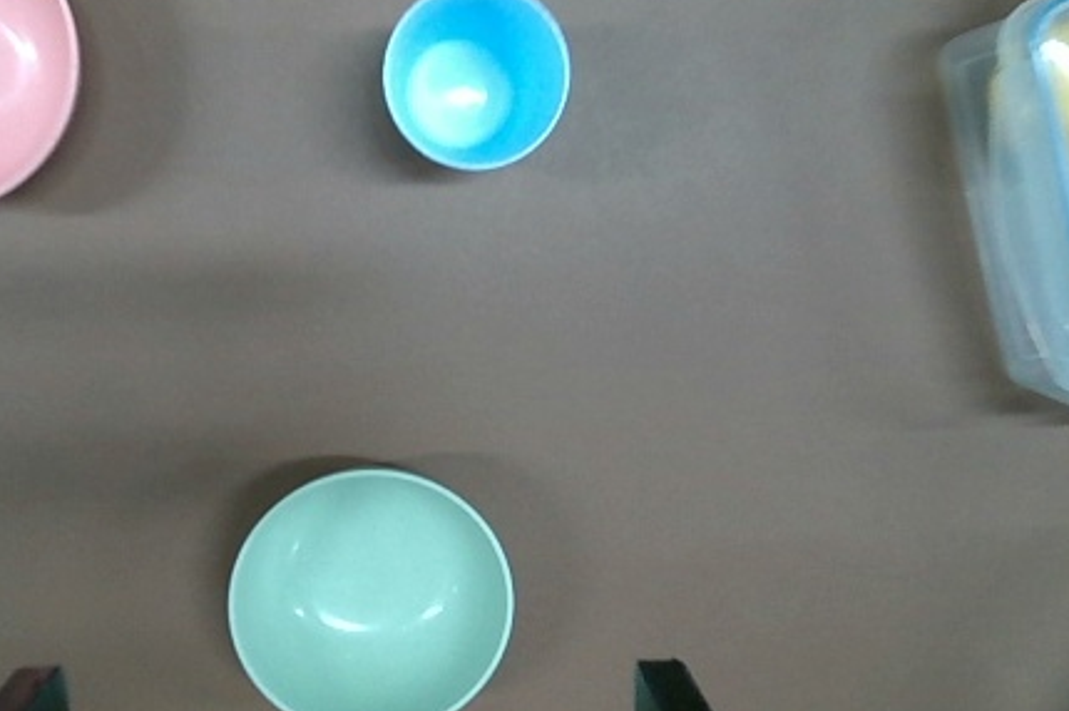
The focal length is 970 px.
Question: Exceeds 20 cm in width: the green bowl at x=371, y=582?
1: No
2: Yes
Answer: 1: No

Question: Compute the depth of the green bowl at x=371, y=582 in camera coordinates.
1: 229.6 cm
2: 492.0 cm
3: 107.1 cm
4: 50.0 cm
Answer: 4: 50.0 cm

